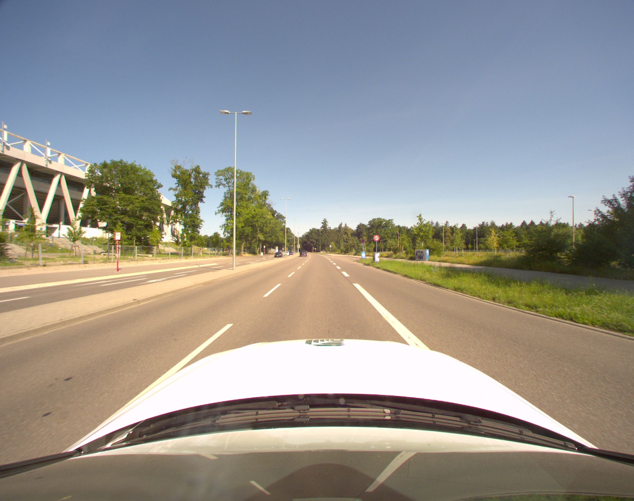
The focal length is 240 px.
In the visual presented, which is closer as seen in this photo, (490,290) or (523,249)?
(490,290)

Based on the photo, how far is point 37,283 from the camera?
1214cm

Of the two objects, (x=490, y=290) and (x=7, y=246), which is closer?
(x=490, y=290)

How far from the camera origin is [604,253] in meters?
11.8

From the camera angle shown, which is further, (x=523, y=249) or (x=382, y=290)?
(x=523, y=249)

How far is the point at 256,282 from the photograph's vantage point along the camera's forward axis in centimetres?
1170

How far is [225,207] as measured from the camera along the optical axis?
57.0 m

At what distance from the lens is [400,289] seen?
9420mm

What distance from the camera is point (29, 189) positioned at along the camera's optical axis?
5492 centimetres

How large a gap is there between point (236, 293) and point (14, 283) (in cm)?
1276

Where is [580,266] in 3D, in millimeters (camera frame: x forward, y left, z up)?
(13692, -14940, -992)

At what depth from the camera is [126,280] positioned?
14.5 meters

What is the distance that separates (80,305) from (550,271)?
2144 cm

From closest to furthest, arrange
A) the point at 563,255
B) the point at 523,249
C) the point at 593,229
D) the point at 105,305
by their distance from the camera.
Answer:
the point at 105,305, the point at 593,229, the point at 563,255, the point at 523,249

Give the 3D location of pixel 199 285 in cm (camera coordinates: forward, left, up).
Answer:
(1061, 546, -163)

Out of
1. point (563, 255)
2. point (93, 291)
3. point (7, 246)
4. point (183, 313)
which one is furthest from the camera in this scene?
point (7, 246)

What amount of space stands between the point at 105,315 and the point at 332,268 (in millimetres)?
15481

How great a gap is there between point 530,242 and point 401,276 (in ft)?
32.4

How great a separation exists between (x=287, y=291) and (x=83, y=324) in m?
5.46

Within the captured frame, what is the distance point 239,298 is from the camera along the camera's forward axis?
777cm

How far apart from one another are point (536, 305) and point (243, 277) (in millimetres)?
12910

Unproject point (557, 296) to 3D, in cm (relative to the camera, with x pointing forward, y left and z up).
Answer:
(671, -668, -133)

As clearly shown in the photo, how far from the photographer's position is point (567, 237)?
15.3m
